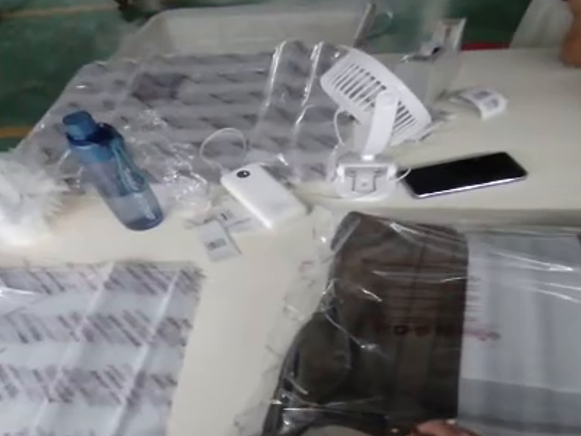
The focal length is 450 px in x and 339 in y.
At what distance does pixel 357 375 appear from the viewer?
443 millimetres

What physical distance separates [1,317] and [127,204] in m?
0.279

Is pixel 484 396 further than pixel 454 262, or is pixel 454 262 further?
pixel 454 262

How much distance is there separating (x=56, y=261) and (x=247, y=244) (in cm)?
29.6

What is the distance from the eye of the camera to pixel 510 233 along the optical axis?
0.592 m

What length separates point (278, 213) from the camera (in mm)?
673

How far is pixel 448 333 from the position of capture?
46.7 centimetres

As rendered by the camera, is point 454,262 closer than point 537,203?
Yes

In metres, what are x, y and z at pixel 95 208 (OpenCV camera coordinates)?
(-0.318, -0.021, 0.730)

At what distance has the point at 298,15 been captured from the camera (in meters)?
1.836

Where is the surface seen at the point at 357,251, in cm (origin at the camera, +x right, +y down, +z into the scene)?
(7.6, 5.4, 54.1)

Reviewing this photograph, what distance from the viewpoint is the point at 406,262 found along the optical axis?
531 mm

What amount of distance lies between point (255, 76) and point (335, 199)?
0.466m

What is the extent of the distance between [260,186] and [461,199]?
28.6 centimetres

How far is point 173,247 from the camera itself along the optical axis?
0.661 metres

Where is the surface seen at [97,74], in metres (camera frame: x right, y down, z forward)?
(-0.442, -0.418, 1.109)

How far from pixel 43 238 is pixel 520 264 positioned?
26.27 inches

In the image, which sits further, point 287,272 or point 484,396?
point 287,272

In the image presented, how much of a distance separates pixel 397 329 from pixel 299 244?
0.219 metres

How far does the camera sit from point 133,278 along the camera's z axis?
1.998 feet

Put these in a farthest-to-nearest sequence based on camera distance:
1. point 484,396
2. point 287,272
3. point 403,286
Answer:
point 287,272 → point 403,286 → point 484,396

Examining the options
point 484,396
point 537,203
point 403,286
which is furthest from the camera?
point 537,203

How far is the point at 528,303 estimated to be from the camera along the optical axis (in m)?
0.484
